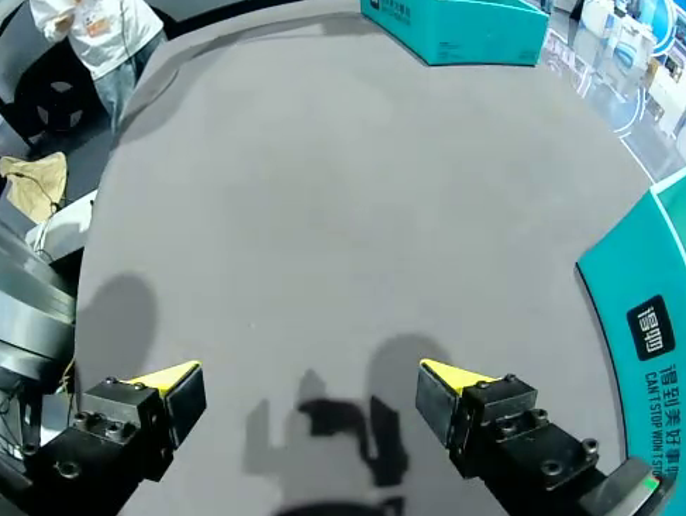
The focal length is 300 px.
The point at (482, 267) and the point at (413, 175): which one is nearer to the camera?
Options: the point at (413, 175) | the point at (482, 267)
the point at (482, 267)
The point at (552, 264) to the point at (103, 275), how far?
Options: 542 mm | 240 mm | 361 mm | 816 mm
542 mm
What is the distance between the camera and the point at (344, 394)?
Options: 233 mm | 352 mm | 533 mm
233 mm
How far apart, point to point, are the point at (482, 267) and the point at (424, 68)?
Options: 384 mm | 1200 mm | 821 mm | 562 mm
384 mm
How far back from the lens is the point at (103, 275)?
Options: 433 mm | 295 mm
295 mm
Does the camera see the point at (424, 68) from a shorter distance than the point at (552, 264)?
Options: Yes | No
No
